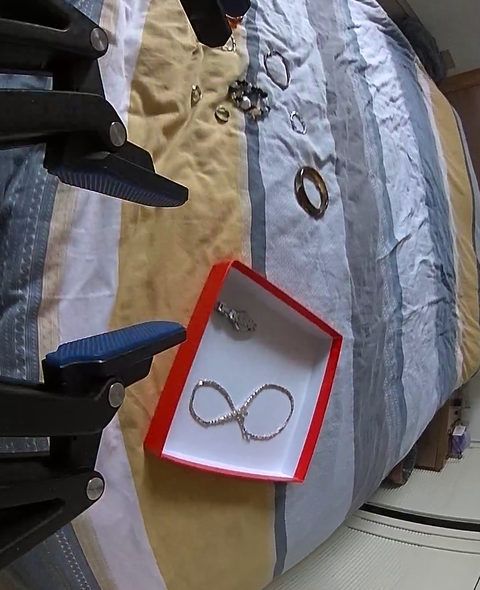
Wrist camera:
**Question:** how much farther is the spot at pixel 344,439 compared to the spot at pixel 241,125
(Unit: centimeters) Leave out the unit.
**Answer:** 10.7

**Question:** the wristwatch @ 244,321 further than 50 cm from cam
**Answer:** no

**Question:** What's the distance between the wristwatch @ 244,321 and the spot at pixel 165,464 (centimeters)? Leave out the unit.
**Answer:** 17.8

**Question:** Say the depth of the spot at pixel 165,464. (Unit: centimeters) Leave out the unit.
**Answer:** 28.5

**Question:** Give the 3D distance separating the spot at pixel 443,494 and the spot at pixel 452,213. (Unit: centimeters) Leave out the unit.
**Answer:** 135.7

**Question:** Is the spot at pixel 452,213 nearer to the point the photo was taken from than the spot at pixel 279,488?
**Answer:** no

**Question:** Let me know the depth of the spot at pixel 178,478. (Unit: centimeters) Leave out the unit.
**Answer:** 29.2

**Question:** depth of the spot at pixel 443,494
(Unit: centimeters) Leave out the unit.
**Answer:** 114.7

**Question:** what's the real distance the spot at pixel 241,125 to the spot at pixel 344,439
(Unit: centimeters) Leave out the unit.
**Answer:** 50.5

